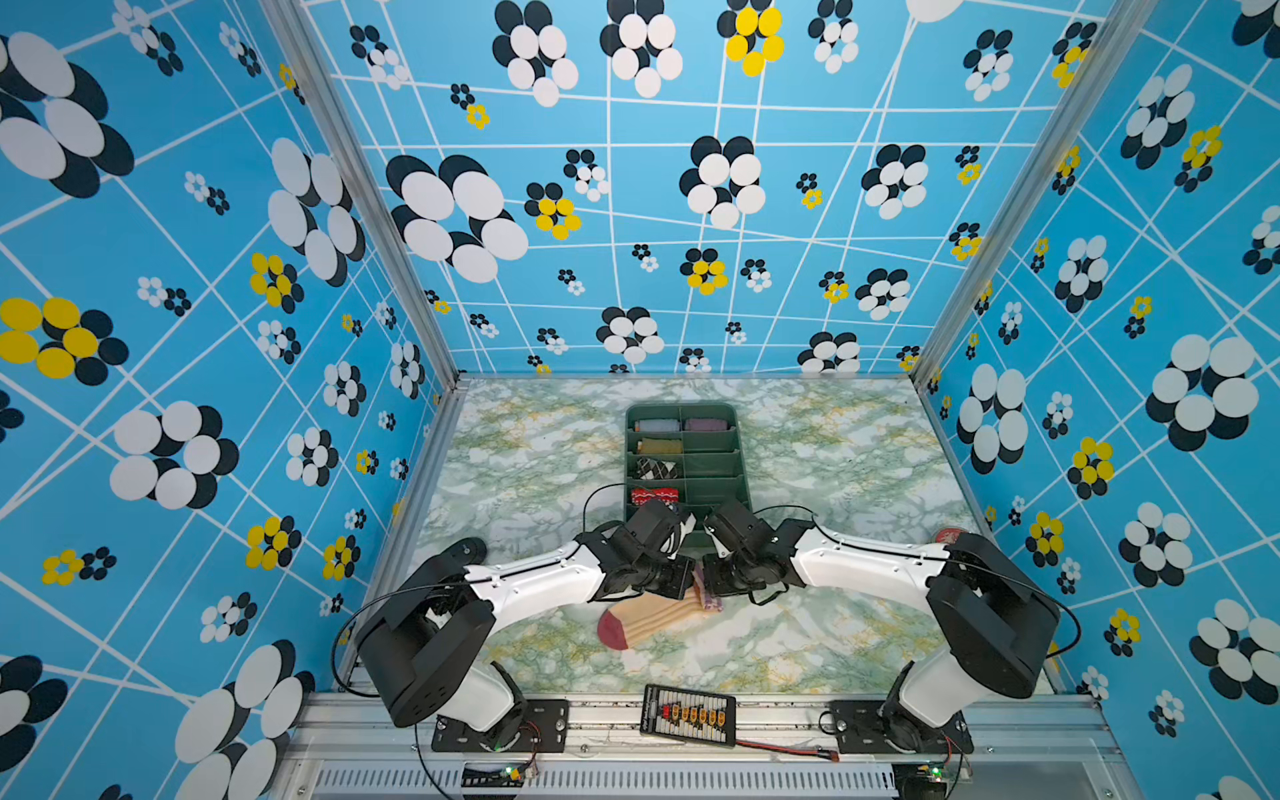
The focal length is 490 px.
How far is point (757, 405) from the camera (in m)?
1.17
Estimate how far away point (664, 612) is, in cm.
85.5
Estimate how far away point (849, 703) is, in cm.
76.7
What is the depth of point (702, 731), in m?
0.73
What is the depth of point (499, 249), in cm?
100.3
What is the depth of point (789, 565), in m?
0.62
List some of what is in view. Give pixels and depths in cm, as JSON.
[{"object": "red black wire", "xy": [833, 756], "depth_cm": 72.1}, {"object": "yellow rolled sock", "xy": [649, 446], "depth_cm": 101.0}, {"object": "aluminium front rail", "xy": [777, 749], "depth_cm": 72.7}, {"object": "white rolled sock", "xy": [652, 425], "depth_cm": 105.3}, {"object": "maroon rolled sock", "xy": [693, 425], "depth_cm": 105.4}, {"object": "black patterned rolled sock", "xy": [651, 469], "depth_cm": 97.7}]
